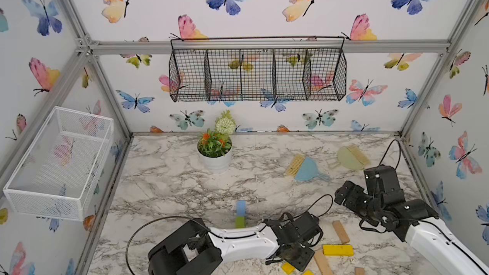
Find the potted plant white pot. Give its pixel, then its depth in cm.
(214, 147), 97.6 cm
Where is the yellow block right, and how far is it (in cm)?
(328, 249), 90.8 cm
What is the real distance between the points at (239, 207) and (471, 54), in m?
0.878
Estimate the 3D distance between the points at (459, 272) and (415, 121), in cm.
86.4
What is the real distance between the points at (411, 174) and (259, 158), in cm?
58.6
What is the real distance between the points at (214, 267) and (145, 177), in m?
0.711
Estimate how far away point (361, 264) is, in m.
0.887
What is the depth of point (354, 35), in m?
0.948
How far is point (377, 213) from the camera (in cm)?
61.2
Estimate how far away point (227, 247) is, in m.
0.517
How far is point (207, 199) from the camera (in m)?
1.029
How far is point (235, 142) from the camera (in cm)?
121.6
